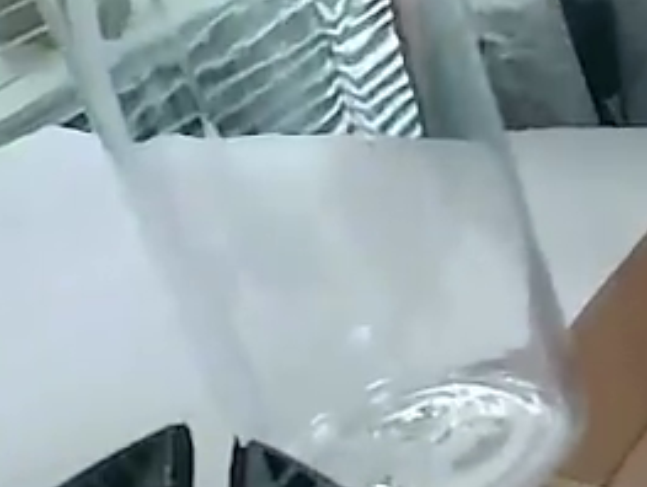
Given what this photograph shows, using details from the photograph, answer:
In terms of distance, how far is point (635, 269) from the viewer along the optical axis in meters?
0.302

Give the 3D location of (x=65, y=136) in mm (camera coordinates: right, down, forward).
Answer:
(-162, -67, 691)

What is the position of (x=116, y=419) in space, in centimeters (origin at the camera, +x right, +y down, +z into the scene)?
(-7.4, 6.3, 39.4)

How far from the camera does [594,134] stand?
0.482m

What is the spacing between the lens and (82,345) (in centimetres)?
45.0

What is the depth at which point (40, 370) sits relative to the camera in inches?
17.37

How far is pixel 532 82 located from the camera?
0.560m

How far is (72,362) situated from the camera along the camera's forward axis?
440 mm

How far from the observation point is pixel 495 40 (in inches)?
22.11

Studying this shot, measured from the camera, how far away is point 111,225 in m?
0.546

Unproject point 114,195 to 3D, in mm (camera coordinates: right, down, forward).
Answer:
(-110, -25, 578)

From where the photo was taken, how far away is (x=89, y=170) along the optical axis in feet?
2.041
